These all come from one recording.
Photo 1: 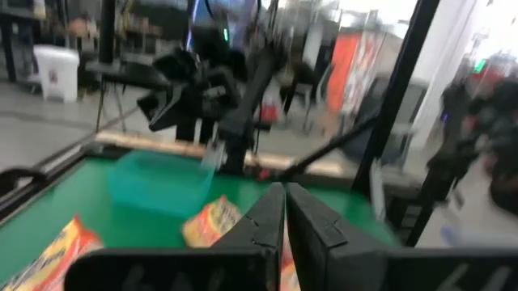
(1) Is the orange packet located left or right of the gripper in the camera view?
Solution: Left.
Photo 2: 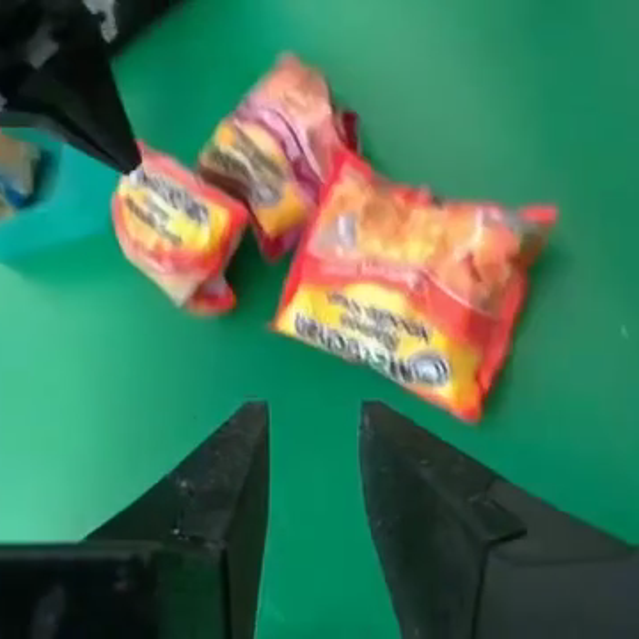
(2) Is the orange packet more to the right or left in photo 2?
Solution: Left.
